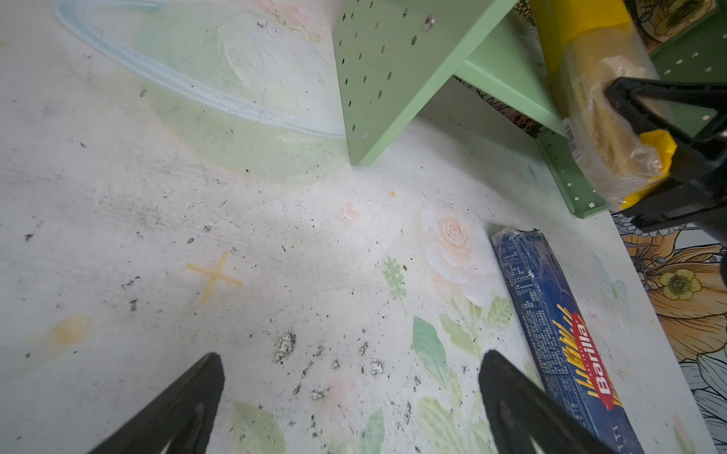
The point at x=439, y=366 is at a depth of 0.225 m.
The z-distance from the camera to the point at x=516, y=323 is 0.301 m.
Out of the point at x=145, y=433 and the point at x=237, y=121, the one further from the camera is the point at x=237, y=121.
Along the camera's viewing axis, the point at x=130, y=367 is 0.126 m out.
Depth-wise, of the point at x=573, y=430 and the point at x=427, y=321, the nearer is the point at x=573, y=430.
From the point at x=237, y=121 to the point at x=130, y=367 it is 0.166 m.
